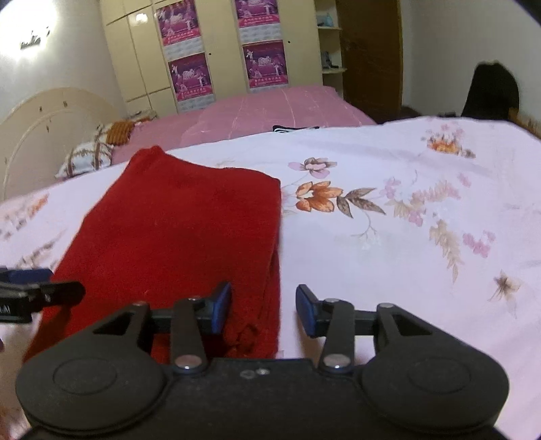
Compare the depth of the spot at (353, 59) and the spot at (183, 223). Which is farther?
the spot at (353, 59)

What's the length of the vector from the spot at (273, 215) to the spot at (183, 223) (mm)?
roughly 69 millimetres

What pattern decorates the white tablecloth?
A floral print

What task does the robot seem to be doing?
Folding or handling a red cloth

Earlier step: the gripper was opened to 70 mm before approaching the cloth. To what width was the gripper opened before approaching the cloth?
70 mm

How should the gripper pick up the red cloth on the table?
Pinch a raised fold or edge gently and lift it slowly so it doesn't bunch up.

